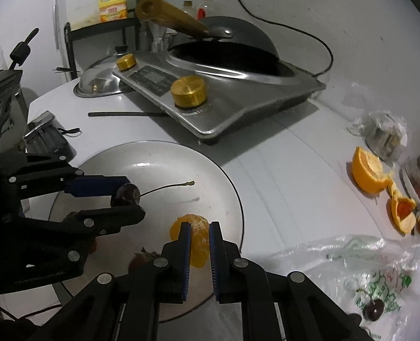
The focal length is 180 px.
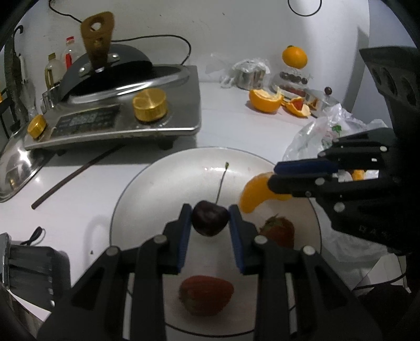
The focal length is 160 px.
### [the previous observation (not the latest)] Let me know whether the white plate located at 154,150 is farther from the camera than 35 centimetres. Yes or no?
No.

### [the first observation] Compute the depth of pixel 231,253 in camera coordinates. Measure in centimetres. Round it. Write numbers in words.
Nine centimetres.

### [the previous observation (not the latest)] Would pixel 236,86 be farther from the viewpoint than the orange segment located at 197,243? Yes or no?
Yes.

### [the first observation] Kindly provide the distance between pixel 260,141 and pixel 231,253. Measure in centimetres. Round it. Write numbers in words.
Twenty-two centimetres.

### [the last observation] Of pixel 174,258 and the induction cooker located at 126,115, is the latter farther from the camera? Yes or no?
Yes.

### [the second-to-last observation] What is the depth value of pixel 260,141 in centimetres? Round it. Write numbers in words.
Twenty-eight centimetres.

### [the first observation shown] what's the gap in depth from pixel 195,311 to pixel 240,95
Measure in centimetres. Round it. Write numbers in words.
Nine centimetres.

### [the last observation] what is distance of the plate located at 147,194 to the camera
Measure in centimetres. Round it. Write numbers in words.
Fifteen centimetres.

